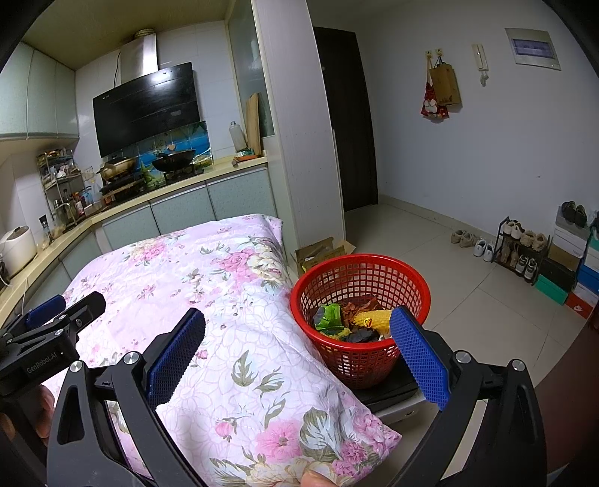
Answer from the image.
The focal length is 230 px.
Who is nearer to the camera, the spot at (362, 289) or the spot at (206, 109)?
The nearer one is the spot at (362, 289).
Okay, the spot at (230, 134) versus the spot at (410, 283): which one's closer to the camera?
the spot at (410, 283)
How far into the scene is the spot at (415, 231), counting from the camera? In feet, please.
The spot at (415, 231) sits about 5.9 feet away.
